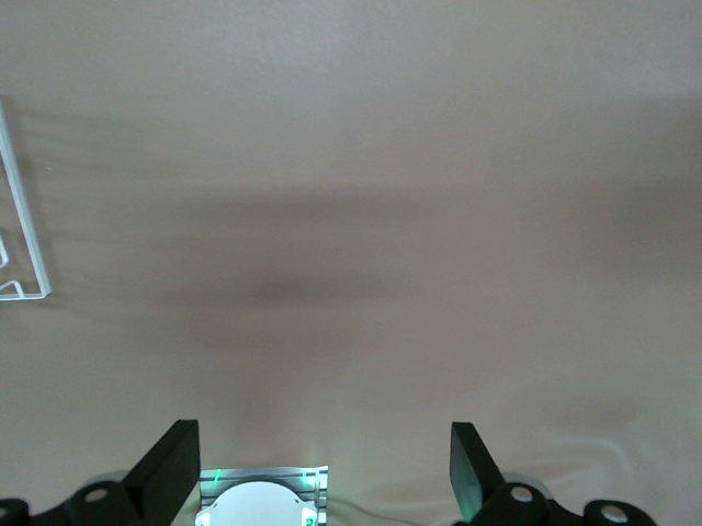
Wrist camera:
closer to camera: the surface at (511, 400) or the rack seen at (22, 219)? the rack seen at (22, 219)
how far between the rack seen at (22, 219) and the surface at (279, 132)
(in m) roughly 0.306 m
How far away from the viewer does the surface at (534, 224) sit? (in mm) roughly 553 mm
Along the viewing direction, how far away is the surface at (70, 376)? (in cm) roughly 55.9 cm
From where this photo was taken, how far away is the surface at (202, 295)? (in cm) roughly 53.8 cm
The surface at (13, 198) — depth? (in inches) roughly 18.4 in
